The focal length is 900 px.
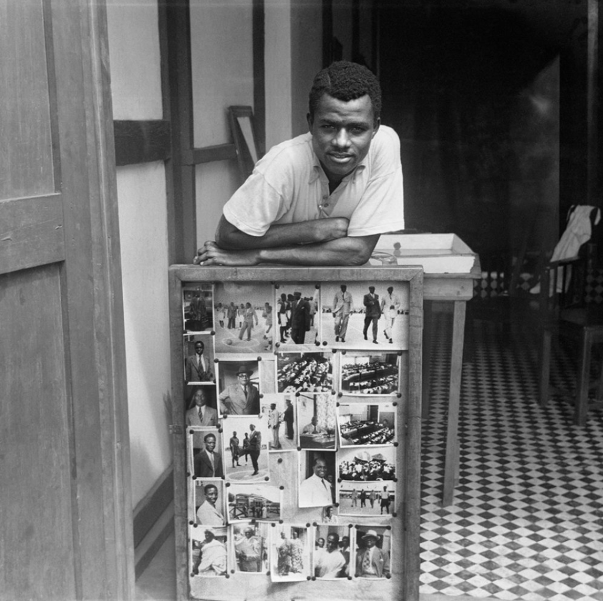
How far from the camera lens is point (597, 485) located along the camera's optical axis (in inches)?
169

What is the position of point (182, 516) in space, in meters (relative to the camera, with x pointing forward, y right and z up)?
(2.55, -0.34, -0.61)

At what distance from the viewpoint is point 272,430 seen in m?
2.49

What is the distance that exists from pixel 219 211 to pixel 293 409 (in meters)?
2.45

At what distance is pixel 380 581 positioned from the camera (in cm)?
255

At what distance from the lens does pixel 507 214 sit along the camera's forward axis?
799cm

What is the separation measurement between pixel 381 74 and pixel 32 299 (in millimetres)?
6416

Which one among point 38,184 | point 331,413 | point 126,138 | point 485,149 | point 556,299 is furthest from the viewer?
point 485,149

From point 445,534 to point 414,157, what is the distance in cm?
493

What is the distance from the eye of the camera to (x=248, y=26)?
17.4ft

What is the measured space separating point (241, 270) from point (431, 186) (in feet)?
19.4

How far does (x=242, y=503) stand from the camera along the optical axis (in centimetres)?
254

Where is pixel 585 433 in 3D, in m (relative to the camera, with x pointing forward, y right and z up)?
(5.07, 1.60, -0.75)

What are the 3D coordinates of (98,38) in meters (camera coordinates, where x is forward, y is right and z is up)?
(2.29, -0.52, 0.67)

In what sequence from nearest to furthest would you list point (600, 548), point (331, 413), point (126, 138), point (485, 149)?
point (331, 413), point (126, 138), point (600, 548), point (485, 149)

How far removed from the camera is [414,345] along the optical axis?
2.41 m

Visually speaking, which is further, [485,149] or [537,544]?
[485,149]

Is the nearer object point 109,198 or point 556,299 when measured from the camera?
point 109,198

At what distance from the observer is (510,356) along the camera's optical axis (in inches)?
267

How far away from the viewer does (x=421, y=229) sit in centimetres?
807

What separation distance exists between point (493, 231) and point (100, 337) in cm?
611

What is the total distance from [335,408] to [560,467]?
8.03 feet
